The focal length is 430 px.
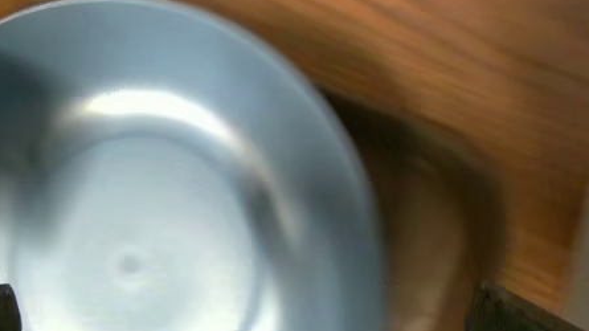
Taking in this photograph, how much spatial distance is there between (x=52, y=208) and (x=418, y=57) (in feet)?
0.670

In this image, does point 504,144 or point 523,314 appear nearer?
point 523,314

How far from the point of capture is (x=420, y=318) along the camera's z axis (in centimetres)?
20.6

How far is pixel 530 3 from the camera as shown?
242 millimetres

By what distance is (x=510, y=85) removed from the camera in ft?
0.759

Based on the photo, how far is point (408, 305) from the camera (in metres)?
0.207

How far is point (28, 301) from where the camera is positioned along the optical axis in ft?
0.632

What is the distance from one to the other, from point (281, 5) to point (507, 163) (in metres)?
0.146

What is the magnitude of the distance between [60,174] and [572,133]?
25.2 cm

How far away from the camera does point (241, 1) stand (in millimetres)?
250

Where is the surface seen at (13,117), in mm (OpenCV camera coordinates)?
(-131, -23, 186)

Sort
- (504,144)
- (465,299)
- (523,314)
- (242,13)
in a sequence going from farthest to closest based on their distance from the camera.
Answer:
(242,13) > (504,144) > (465,299) > (523,314)

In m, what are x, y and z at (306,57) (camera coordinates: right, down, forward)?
(0.006, -0.060, 0.240)

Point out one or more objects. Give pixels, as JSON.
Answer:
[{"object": "plate", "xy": [133, 232]}]

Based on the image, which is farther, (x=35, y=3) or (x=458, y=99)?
(x=35, y=3)

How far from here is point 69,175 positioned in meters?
0.200

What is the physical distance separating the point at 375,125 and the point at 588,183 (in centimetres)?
10.2

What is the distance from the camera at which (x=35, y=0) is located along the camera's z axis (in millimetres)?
256
